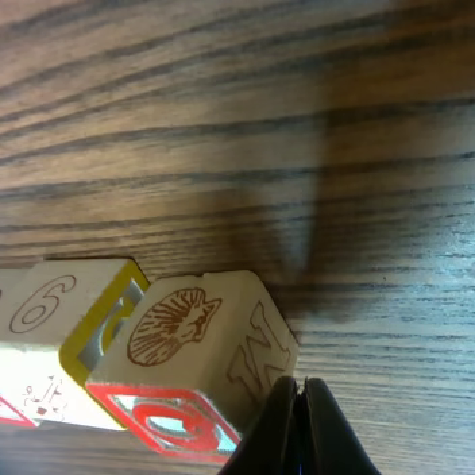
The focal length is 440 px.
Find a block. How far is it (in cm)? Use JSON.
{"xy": [201, 351], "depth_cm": 8.3}
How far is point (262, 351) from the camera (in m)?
0.096
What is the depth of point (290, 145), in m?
0.074
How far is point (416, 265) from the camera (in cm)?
8.4
